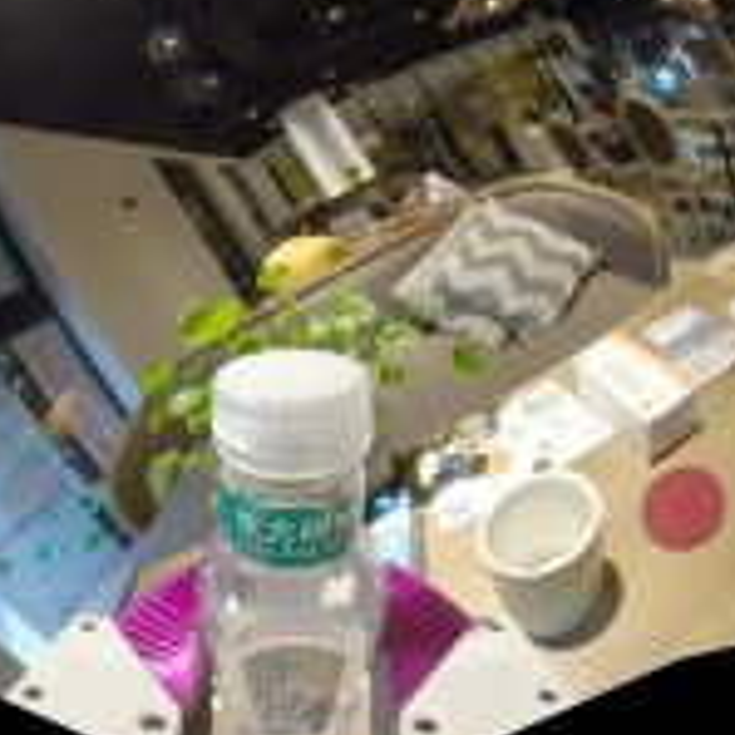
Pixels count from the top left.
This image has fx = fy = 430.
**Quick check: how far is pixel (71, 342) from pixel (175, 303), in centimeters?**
90.3

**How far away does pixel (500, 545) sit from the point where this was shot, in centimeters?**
27.7

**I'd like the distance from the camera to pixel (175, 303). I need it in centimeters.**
234.0

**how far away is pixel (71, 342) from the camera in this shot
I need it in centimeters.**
148.4

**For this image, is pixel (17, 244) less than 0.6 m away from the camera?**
nope

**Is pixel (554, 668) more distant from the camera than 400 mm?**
nope

